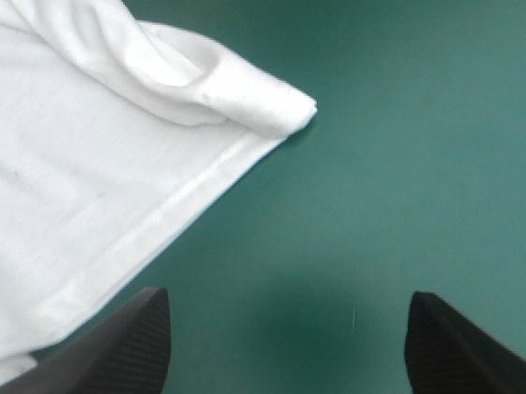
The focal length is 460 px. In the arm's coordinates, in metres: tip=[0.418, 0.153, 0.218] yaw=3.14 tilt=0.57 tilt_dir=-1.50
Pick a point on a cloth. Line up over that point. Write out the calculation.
Cloth: pixel (123, 120)
Where the gripper would land: (295, 310)
Offset right in the picture ~ -0.104 m
Offset up in the picture ~ 0.110 m
Picture right, in the arm's axes = (cos(yaw), sin(yaw)) = (cos(3.14), sin(3.14)) = (-1.000, 0.002)
Picture up, in the arm's axes = (-sin(yaw), cos(yaw)) = (-0.002, -1.000)
Move = offset right * picture right + offset up * picture up = -0.104 * (-1.000, 0.002) + 0.110 * (-0.002, -1.000) = (0.104, -0.110) m
Target = tip + move = (0.418, 0.153) + (0.104, -0.110) = (0.522, 0.043) m
Distance to move = sqrt(0.104**2 + (-0.110)**2) = 0.151 m
Already lined up (within 0.02 m)? 0.151 >= 0.02, so no
